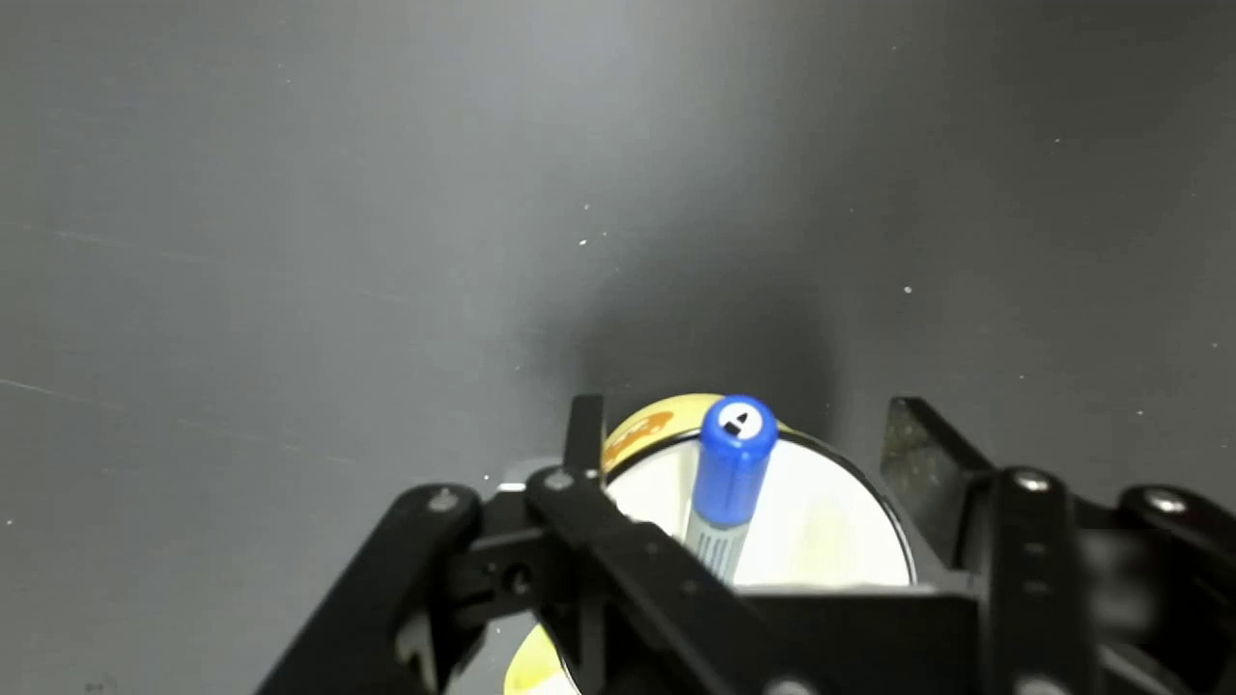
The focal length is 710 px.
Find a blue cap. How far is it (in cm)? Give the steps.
Location: (740, 423)
Edges: (700, 450), (765, 471)
Size in the image = √((765 - 700)² + (471 - 450)²) = 68 px
Real size ≈ 1.6 cm
Distance = focal length × real size / size in the image = 710 × 1.6 / 68 = 16.7 cm
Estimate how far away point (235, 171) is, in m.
0.26
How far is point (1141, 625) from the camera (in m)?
0.12
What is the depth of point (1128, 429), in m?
0.27
